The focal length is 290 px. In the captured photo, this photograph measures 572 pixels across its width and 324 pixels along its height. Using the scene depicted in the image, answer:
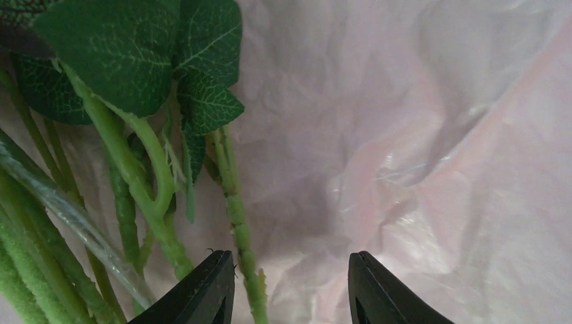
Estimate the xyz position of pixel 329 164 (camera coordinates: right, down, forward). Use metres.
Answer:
(0.017, 0.001, 0.118)

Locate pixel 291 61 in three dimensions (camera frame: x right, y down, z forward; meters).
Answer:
(0.001, -0.039, 0.115)

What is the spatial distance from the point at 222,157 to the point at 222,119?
0.068ft

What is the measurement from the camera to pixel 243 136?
0.116 metres

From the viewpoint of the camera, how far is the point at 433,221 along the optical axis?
12.5 centimetres

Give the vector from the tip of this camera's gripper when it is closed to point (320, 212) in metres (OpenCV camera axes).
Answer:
(0.011, -0.014, 0.023)

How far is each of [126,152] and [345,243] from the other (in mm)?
87

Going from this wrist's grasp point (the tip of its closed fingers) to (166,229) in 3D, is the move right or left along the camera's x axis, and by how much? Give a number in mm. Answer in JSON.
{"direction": "left", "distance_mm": 37}

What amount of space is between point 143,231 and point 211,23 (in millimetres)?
73

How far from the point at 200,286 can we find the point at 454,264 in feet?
0.368

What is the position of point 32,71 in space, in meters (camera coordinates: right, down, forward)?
(-0.070, -0.025, 0.080)

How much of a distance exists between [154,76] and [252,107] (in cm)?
5.0

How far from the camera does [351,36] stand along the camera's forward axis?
0.381 feet

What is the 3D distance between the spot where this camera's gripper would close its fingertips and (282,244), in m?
0.023

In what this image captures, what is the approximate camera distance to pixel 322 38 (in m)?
0.115

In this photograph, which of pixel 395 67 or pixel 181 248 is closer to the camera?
pixel 181 248

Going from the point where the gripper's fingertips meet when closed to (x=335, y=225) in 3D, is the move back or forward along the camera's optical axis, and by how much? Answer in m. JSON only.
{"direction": "forward", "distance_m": 0.024}

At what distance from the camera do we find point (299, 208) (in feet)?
0.386

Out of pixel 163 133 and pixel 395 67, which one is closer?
pixel 163 133

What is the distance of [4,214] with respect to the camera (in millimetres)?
80

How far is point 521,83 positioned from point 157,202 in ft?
0.494

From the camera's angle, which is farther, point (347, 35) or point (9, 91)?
point (347, 35)

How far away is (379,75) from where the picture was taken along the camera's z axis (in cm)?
11.8

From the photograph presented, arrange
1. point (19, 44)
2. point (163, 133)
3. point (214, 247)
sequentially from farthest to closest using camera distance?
1. point (214, 247)
2. point (163, 133)
3. point (19, 44)

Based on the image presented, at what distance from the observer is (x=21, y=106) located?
90 mm

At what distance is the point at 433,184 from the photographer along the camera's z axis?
123mm

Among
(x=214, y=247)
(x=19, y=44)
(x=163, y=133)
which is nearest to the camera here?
(x=19, y=44)
